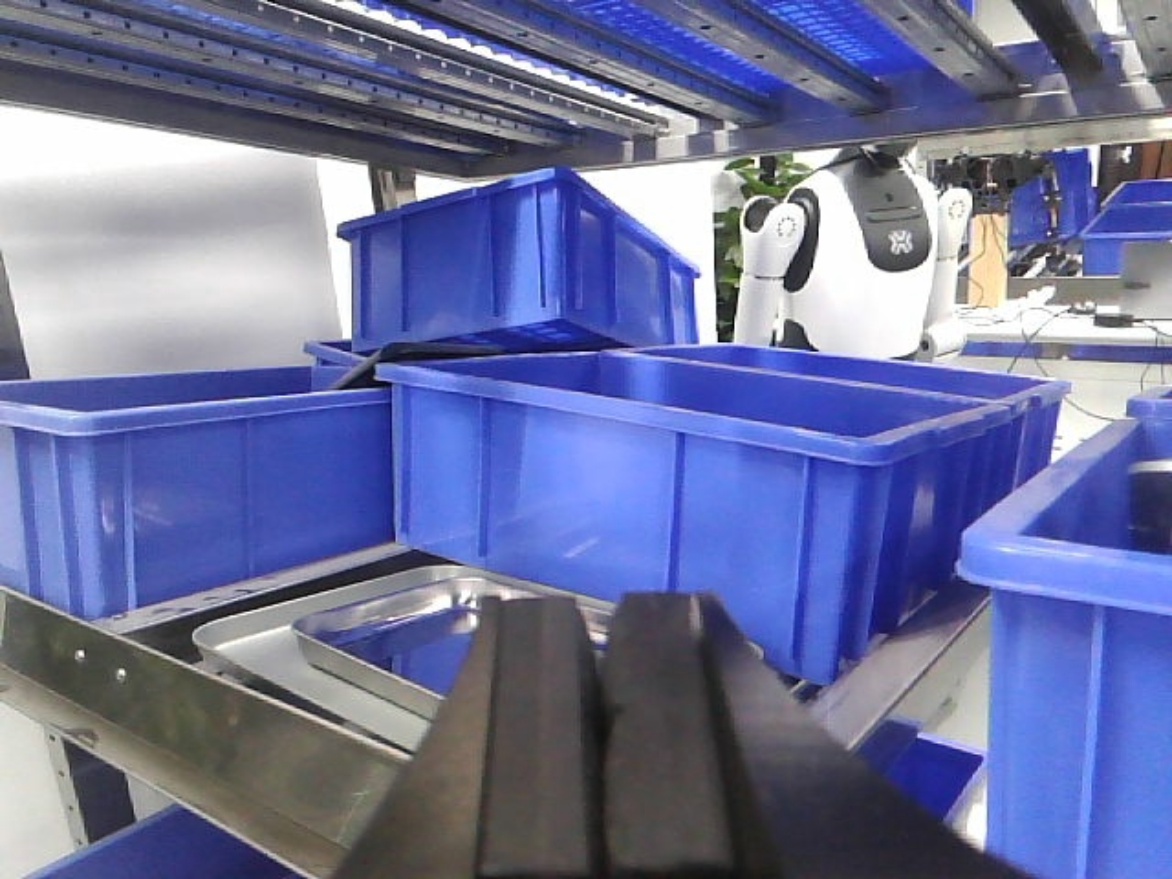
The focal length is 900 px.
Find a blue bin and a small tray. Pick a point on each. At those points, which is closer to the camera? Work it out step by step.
Blue bin: at (519, 264), depth ≈ 109.5 cm
Small tray: at (396, 645), depth ≈ 68.0 cm
Compare the depths: 68.0 < 109.5
Closer: small tray
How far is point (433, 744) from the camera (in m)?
0.091
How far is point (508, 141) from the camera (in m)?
1.449
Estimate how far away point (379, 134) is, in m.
1.341
